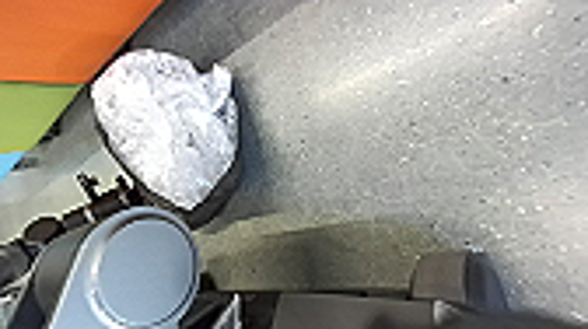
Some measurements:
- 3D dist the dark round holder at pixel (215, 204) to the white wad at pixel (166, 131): 16cm
